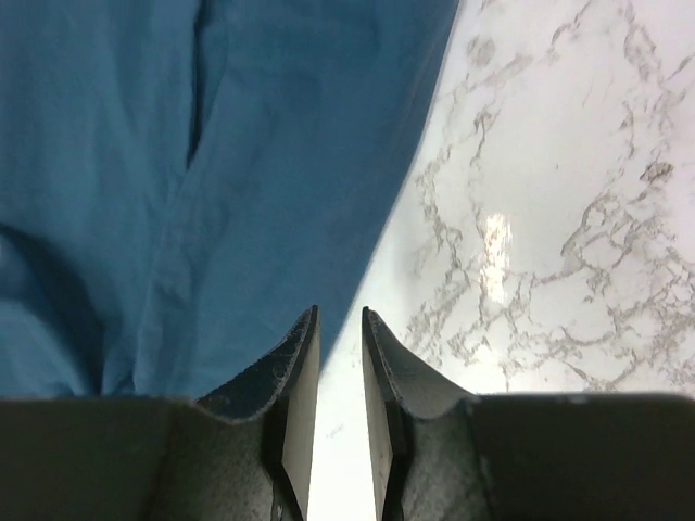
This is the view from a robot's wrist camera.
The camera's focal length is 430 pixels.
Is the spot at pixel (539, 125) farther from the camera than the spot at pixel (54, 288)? No.
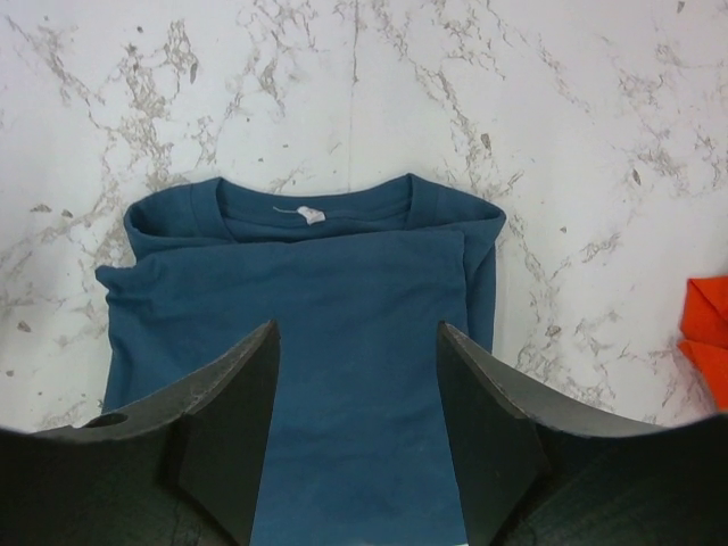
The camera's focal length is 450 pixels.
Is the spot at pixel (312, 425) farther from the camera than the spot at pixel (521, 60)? No.
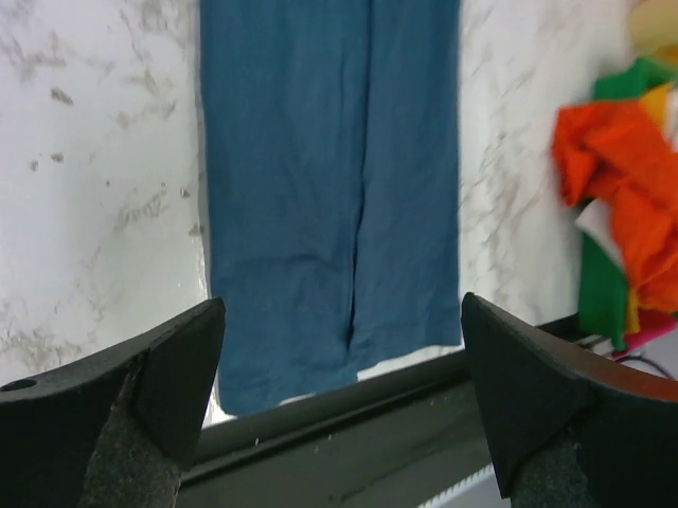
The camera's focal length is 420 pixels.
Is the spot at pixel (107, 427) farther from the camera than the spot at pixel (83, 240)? No.
